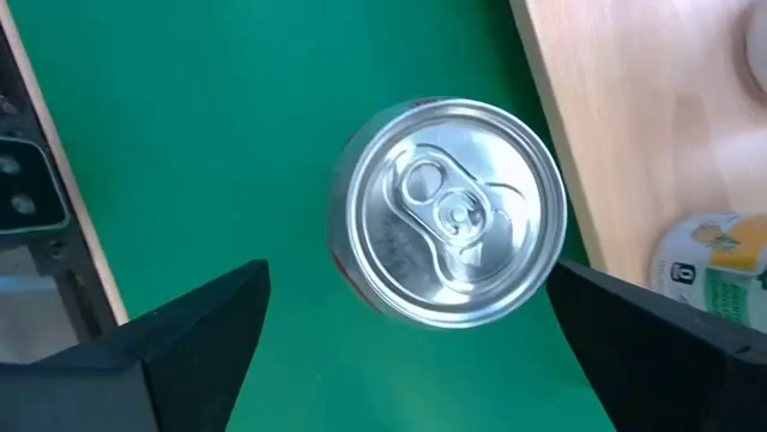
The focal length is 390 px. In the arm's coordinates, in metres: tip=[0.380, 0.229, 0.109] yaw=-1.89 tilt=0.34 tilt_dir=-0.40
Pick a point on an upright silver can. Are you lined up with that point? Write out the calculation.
Upright silver can: pixel (447, 213)
Spot straight below the gripper: (417, 278)
Error right in the image ≈ 0.009 m
Error up in the image ≈ 0.020 m
Image right, in the arm's axes = (cos(yaw), sin(yaw)) = (cos(-1.89), sin(-1.89)) = (-0.314, -0.949)
Image up, in the arm's axes = (-sin(yaw), cos(yaw)) = (0.949, -0.314)
Move = error right × image right + error up × image up = 0.009 × (-0.314, -0.949) + 0.020 × (0.949, -0.314) = (0.016, -0.015) m
Goal = tip + move = (0.380, 0.229) + (0.016, -0.015) = (0.396, 0.214) m
Distance to move = √(0.016² + (-0.015)²) = 0.022 m
Lined up (within 0.02 m)? 0.022 ≥ 0.02, so no
